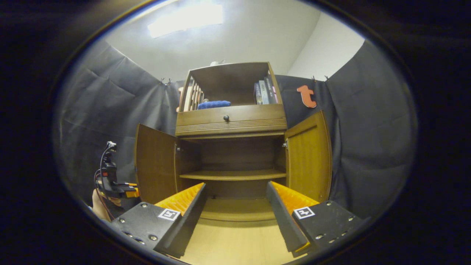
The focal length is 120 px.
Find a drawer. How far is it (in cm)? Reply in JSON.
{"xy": [252, 118], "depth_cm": 54.7}
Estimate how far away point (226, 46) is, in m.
1.593
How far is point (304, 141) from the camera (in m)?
0.352
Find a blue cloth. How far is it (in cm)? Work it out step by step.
Location: (211, 104)
Edge pixels: (198, 106), (230, 102)
Size in pixels = sqrt((230 - 198)^2 + (106 - 102)^2) = 32 px
True size ≈ 17.8 cm
Depth = focal length * true size / size in pixels = 120 * 17.8 / 32 = 66.8 cm
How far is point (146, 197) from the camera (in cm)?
27.0
